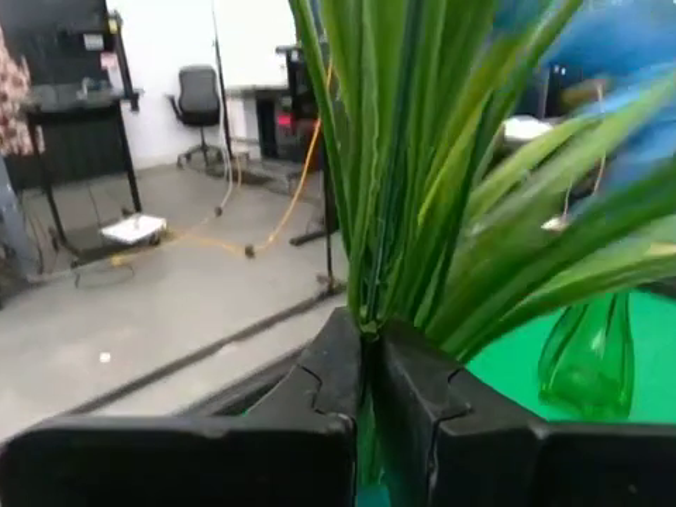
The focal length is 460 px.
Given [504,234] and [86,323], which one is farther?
[86,323]

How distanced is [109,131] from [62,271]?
3.047 feet

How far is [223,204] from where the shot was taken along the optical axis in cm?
350.1

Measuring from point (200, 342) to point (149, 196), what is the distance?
2275mm

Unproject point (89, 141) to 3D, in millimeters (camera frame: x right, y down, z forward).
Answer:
(-1567, -706, 2790)

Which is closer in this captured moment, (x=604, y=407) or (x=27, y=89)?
(x=604, y=407)

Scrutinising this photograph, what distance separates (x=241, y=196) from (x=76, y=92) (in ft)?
4.809

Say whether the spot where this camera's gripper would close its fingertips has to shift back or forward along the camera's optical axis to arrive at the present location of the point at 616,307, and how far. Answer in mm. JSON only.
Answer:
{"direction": "forward", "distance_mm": 199}

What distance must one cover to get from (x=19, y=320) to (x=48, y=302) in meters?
0.175

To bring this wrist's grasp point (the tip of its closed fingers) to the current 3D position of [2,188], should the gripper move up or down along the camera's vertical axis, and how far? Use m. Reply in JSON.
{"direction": "up", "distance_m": 0.365}

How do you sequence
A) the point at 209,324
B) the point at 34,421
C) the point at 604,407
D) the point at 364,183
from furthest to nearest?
the point at 209,324 > the point at 34,421 > the point at 604,407 > the point at 364,183

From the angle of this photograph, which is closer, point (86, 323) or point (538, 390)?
point (538, 390)

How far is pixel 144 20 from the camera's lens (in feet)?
12.488

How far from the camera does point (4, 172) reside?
2.289 meters

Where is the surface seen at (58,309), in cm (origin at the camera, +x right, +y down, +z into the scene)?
(-137.6, 27.3, 216.2)

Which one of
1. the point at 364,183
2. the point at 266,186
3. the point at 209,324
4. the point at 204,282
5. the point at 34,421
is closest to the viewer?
the point at 364,183

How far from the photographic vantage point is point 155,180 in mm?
4214

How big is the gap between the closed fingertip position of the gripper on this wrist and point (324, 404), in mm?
47

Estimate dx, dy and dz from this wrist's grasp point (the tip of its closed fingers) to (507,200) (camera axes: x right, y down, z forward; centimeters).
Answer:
(4.1, -3.4, 1.6)

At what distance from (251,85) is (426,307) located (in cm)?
424.4

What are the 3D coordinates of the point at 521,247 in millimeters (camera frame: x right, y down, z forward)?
(48, -2, 121)

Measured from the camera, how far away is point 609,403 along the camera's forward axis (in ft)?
1.038

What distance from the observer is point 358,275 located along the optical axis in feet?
0.364

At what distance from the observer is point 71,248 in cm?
264.4

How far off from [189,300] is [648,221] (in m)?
2.253

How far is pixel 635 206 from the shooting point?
12.0cm

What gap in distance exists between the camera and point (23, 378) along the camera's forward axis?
1.680 meters
